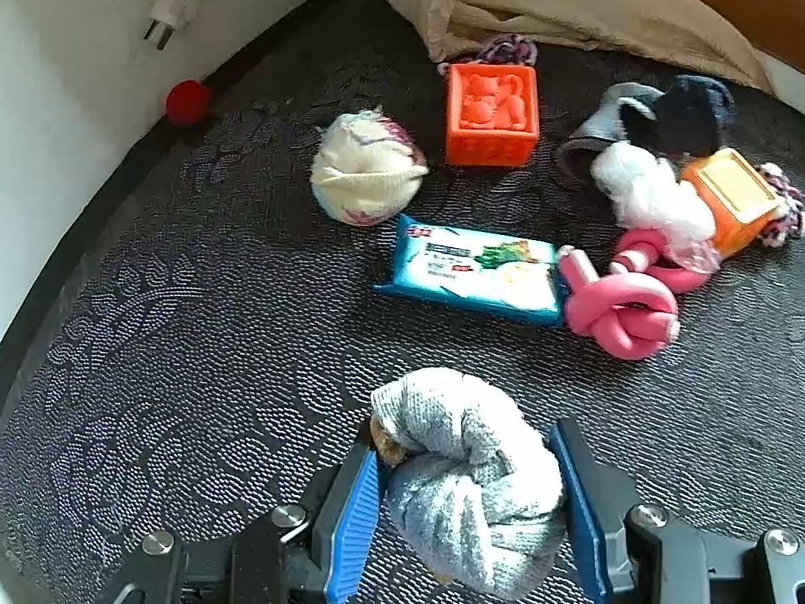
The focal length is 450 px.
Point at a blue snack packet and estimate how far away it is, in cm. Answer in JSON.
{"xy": [475, 272], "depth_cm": 23.3}
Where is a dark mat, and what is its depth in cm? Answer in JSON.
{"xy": [169, 346], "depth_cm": 22.2}
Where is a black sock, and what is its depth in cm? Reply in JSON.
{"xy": [692, 114], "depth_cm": 23.0}
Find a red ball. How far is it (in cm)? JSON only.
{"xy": [189, 101], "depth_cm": 29.7}
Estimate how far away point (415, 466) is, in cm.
10.1
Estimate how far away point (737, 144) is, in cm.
33.6
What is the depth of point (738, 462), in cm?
21.3
